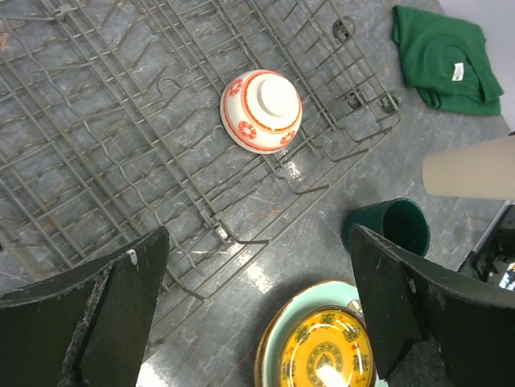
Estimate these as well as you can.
Input: Someone told to hand over the left one of the tall beige cup and the glossy dark green mug, as seen in this photo, gives the tall beige cup. Was that wrong?
Output: Yes
Input: To push the tall beige cup off the nearer of the photo's left and right edges, which side of it do I poke, right or left?
Output: Left
